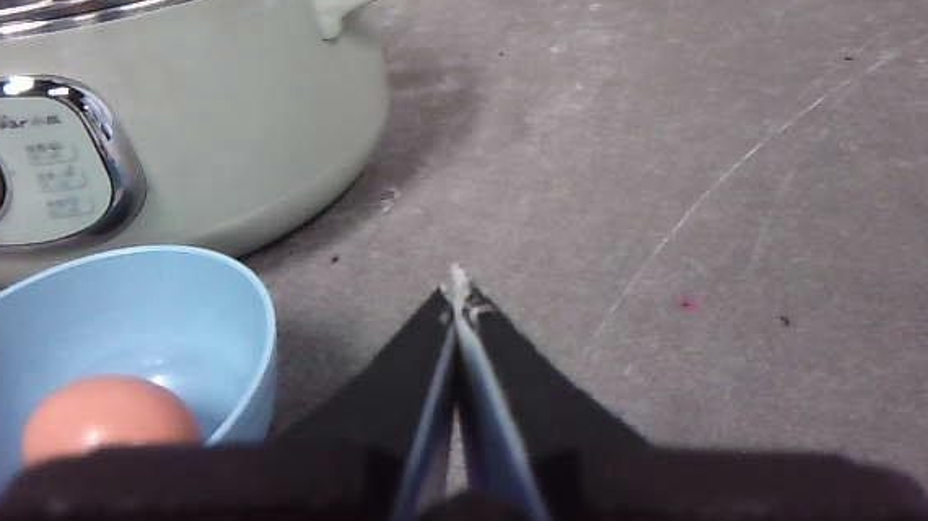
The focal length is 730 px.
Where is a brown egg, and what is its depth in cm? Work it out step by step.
Location: (108, 409)
Endpoints: (26, 425), (182, 403)
Span in the image = sqrt((182 - 26)^2 + (425 - 403)^2) = 158 px
Real span ≈ 4.9 cm
Depth = focal length * real span / span in the image = 730 * 4.9 / 158 = 22.6 cm
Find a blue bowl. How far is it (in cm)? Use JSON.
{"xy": [179, 318], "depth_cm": 28.2}
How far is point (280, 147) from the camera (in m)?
0.321
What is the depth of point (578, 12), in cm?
58.9
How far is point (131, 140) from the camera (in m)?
0.283
